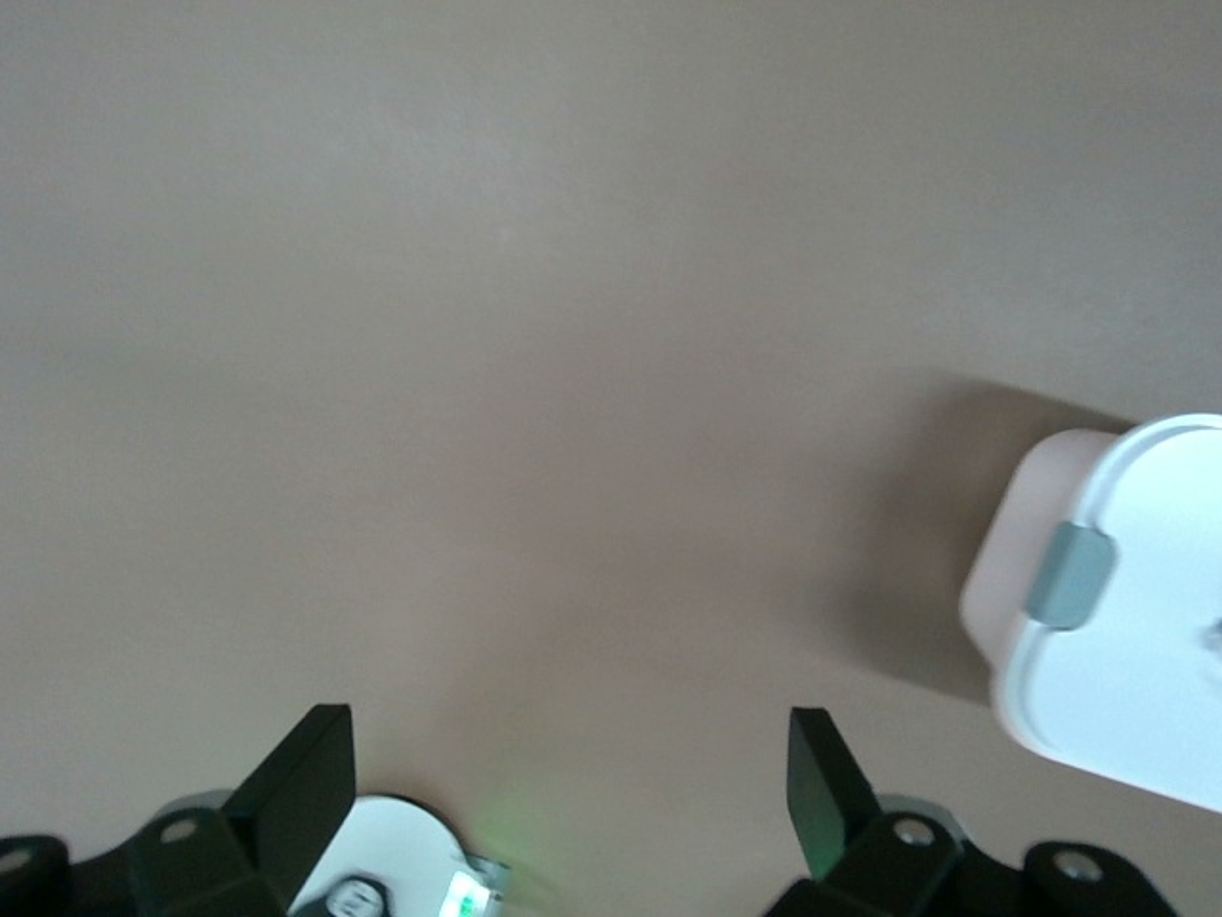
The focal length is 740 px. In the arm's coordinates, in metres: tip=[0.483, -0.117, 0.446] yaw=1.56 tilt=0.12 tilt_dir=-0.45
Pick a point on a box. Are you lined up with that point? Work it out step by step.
Box: pixel (1117, 612)
Going straight down, the gripper lands at: (633, 432)
Offset right in the image ≈ 0.308 m
Offset up in the image ≈ -0.095 m
Image right, in the arm's axes = (cos(yaw), sin(yaw)) = (cos(1.56), sin(1.56)) = (0.011, 1.000)
Image up, in the arm's axes = (-sin(yaw), cos(yaw)) = (-1.000, 0.011)
Move = offset right × image right + offset up × image up = 0.308 × (0.011, 1.000) + (-0.095) × (-1.000, 0.011) = (0.098, 0.307) m
Goal = tip + move = (0.483, -0.117) + (0.098, 0.307) = (0.581, 0.190) m
Length of the move = √(0.098² + 0.307²) = 0.322 m
Lined up (within 0.02 m)? 0.322 ≥ 0.02, so no
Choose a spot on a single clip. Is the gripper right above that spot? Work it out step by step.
Single clip: pixel (1066, 574)
Going straight down, the gripper lands at: (633, 432)
Offset right in the image ≈ 0.269 m
Offset up in the image ≈ -0.067 m
Image right, in the arm's axes = (cos(yaw), sin(yaw)) = (cos(1.56), sin(1.56)) = (0.011, 1.000)
Image up, in the arm's axes = (-sin(yaw), cos(yaw)) = (-1.000, 0.011)
Move = offset right × image right + offset up × image up = 0.269 × (0.011, 1.000) + (-0.067) × (-1.000, 0.011) = (0.070, 0.268) m
Goal = tip + move = (0.483, -0.117) + (0.070, 0.268) = (0.553, 0.151) m
Length of the move = √(0.070² + 0.268²) = 0.277 m
Lined up (within 0.02 m)? 0.277 ≥ 0.02, so no
